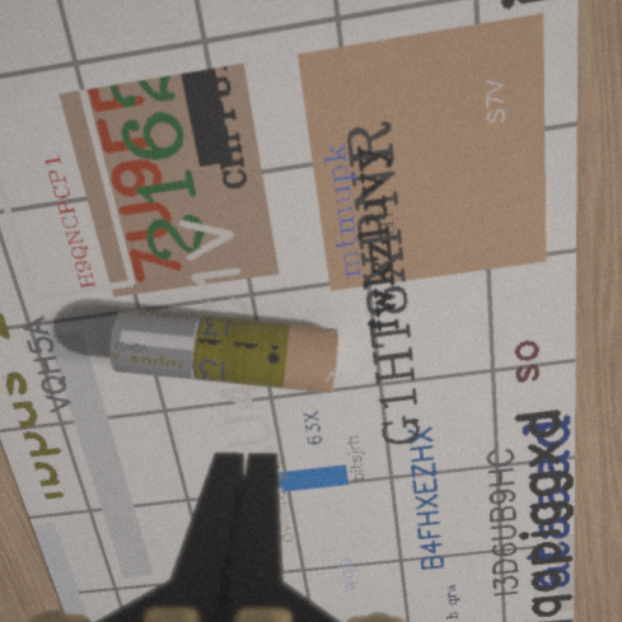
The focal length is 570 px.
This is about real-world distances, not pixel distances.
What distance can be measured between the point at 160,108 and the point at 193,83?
0.041ft

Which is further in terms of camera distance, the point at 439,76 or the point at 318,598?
the point at 318,598

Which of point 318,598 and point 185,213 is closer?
point 185,213

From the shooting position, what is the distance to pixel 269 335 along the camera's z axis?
6.99 inches

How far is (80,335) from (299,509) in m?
0.10

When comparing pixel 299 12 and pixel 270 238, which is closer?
pixel 299 12

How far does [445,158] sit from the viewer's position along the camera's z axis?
175mm

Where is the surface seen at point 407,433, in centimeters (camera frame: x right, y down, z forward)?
(3.5, 4.4, 20.7)

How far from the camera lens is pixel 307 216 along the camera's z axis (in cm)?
18.1

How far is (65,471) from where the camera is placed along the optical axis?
214mm

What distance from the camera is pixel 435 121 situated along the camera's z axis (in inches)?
6.75

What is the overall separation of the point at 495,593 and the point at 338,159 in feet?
0.59

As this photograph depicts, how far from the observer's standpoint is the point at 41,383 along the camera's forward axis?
20.2cm

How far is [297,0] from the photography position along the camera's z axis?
16.1 centimetres

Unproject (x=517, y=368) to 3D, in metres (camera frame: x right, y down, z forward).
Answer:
(0.071, 0.020, 0.198)

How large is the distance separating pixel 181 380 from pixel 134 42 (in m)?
0.11

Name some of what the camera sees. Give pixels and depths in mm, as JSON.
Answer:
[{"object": "battery", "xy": [224, 350], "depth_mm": 175}]

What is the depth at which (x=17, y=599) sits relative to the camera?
0.24 metres
